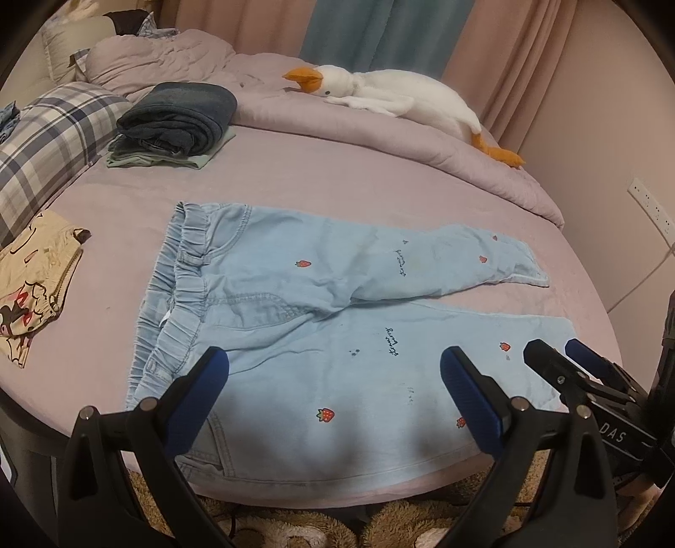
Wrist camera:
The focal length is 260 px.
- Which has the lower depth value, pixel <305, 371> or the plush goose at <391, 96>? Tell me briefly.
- Going with pixel <305, 371>.
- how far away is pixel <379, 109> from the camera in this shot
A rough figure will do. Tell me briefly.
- Its depth is about 25 in.
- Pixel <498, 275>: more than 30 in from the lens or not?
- No
